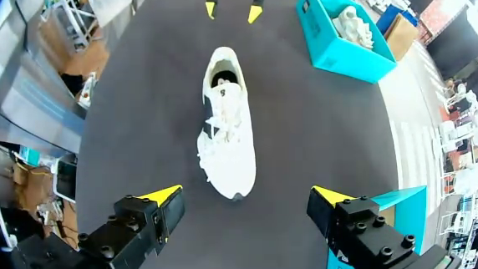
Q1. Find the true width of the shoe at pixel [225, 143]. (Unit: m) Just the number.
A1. 0.087

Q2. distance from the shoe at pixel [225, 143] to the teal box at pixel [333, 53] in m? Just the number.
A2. 0.389

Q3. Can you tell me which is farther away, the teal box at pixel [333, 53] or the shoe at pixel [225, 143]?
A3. teal box

